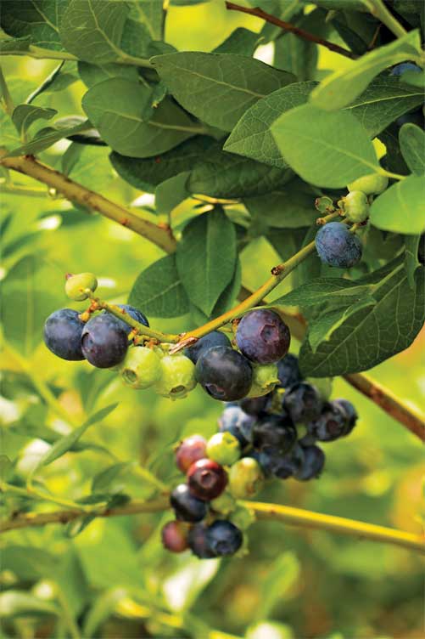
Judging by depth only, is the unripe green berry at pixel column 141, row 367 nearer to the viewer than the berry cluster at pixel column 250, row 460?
yes
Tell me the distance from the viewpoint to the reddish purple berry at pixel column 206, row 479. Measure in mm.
approximately 440 millimetres
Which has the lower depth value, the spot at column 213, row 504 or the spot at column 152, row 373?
the spot at column 152, row 373
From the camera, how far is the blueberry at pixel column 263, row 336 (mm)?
approximately 342 millimetres
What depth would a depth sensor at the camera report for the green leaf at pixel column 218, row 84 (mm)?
approximately 376 millimetres
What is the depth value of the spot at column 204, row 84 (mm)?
approximately 374 millimetres
